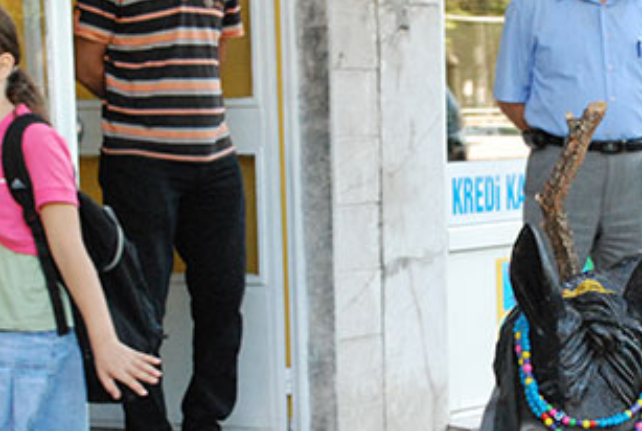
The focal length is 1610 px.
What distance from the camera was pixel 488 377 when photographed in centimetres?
742

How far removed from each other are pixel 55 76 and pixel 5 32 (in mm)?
1768

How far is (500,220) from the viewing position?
295 inches

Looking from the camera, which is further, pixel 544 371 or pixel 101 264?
pixel 101 264

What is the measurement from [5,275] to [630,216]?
2.47m

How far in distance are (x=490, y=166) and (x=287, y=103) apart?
3.97ft

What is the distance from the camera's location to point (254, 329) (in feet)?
22.6

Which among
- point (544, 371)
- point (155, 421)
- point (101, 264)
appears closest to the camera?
point (544, 371)

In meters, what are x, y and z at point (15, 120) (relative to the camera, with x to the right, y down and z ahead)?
(-0.79, -0.24, 4.27)

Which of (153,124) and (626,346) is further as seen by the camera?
(153,124)

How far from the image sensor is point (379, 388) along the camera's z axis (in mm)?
6863

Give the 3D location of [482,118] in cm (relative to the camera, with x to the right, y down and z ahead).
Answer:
(76, -46, 758)

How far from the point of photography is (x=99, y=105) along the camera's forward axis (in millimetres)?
7243

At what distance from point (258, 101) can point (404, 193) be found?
73 centimetres

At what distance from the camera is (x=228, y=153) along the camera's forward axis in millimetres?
6506

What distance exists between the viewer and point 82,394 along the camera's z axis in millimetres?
4389

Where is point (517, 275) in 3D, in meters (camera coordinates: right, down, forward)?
(0.35, 0.11, 2.87)

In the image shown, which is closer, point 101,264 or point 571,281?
point 571,281

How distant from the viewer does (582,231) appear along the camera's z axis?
18.9 feet

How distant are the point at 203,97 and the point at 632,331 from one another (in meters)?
3.72

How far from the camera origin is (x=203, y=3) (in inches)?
252

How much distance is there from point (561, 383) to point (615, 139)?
3.08 m

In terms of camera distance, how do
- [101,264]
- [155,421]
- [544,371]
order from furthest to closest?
[155,421] > [101,264] > [544,371]
